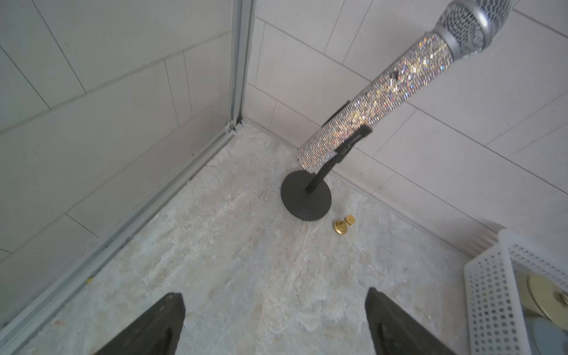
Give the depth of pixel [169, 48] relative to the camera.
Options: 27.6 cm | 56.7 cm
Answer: 27.6 cm
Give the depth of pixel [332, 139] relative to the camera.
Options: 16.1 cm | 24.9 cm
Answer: 24.9 cm
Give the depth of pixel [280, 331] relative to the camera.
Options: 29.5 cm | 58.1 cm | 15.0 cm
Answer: 29.5 cm
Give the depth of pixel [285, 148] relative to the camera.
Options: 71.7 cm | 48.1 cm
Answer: 48.1 cm
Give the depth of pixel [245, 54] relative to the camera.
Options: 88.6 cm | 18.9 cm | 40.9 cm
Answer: 40.9 cm
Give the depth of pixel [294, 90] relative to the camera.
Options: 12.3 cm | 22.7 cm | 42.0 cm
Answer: 42.0 cm
